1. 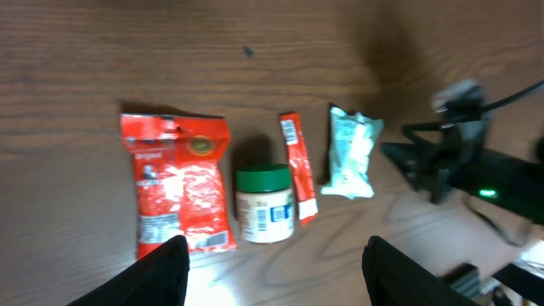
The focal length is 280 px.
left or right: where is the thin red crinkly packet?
Left.
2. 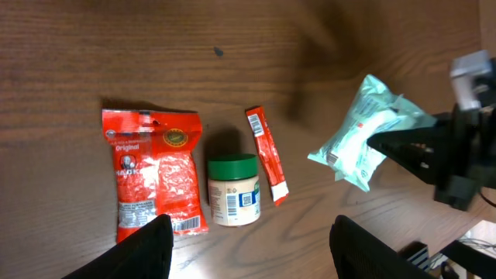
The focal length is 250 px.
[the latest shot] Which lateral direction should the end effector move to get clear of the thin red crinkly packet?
Right.
